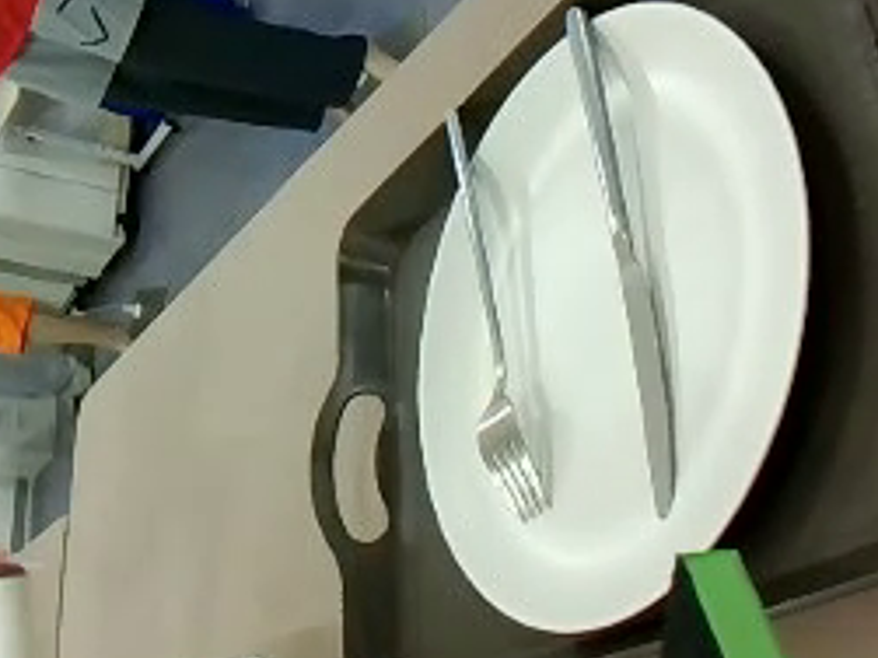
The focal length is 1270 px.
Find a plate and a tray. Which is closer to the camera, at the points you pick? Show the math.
Plate: at (701, 127), depth ≈ 47.3 cm
Tray: at (865, 488), depth ≈ 37.8 cm
Comparison: 37.8 < 47.3
Closer to the camera: tray
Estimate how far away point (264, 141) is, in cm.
387.0
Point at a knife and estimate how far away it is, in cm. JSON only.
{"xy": [638, 306], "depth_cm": 48.3}
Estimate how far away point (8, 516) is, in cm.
555.6
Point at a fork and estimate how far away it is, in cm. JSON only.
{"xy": [498, 428], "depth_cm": 54.6}
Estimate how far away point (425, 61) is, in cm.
74.4
